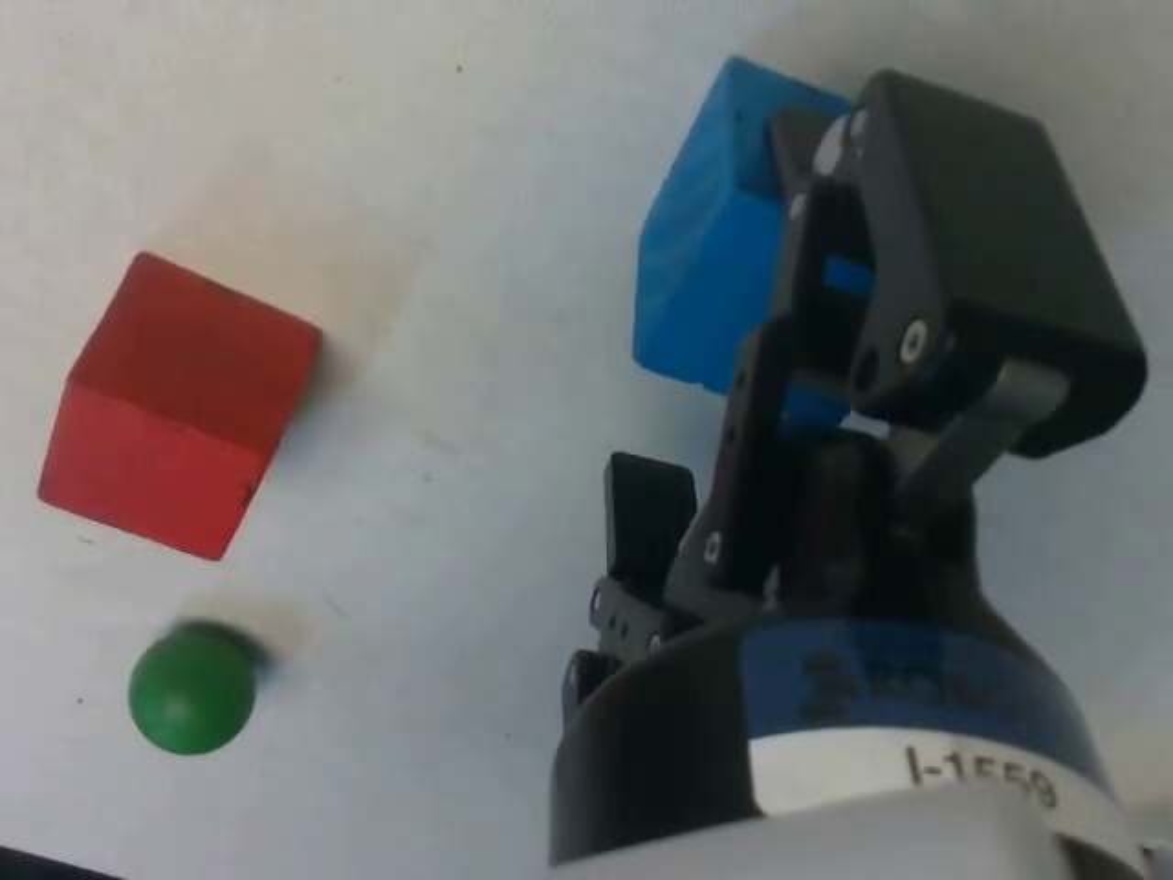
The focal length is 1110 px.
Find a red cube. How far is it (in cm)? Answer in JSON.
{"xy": [175, 402], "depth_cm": 26.4}
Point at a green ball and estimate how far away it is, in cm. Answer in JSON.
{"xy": [193, 690], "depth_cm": 38.5}
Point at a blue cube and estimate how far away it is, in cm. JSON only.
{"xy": [719, 248], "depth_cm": 21.4}
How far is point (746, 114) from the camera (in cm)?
22.4
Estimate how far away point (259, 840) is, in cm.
54.6
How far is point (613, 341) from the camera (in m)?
0.299
